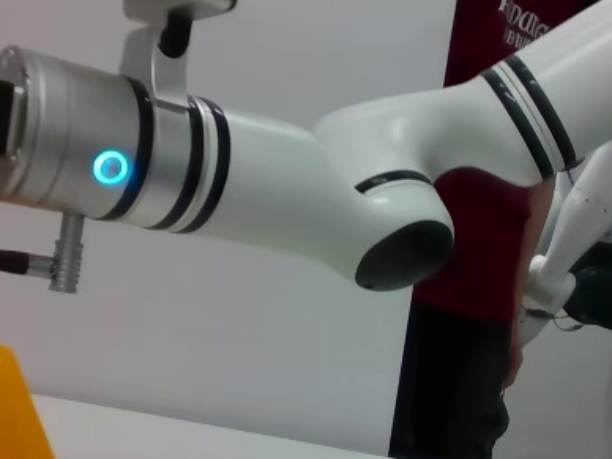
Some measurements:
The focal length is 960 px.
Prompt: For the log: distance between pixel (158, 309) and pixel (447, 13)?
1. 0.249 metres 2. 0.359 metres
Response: 2

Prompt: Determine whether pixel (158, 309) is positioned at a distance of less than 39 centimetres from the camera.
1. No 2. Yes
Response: 1

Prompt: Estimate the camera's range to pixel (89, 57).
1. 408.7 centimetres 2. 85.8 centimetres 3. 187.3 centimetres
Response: 2

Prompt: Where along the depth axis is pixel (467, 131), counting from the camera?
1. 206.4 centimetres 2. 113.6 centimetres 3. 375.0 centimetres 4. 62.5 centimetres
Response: 4

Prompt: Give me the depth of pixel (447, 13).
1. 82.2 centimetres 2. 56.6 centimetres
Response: 1

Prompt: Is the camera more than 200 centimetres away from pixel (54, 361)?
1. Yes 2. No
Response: 2

